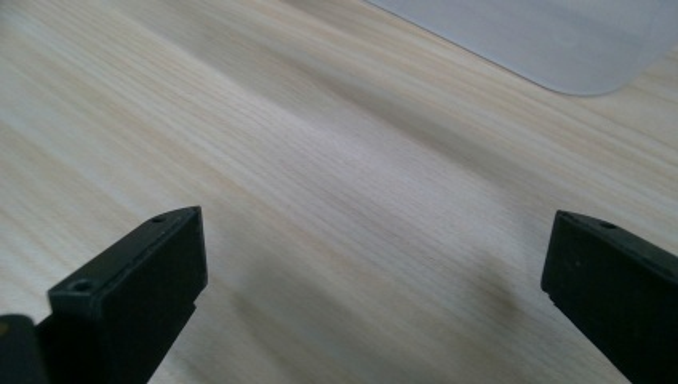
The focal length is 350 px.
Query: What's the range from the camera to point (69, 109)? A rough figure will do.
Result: roughly 129 mm
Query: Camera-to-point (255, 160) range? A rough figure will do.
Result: roughly 122 mm
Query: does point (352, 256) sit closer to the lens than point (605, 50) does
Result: yes
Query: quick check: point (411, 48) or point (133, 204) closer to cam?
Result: point (133, 204)
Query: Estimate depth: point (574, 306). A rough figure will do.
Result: roughly 77 mm
